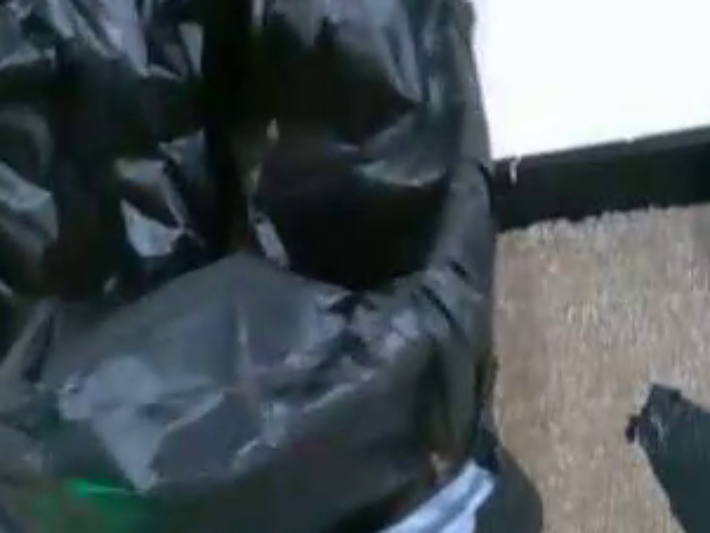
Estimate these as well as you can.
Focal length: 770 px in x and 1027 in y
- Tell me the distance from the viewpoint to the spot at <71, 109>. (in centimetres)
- approx. 38.7 cm
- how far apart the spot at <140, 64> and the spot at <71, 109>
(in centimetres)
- approx. 3.9 cm
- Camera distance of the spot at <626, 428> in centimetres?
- approx. 52.2 cm
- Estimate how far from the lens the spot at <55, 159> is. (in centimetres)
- approx. 38.3 cm
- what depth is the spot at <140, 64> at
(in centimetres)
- approx. 39.3 cm
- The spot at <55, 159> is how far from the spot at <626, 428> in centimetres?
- approx. 37.4 cm
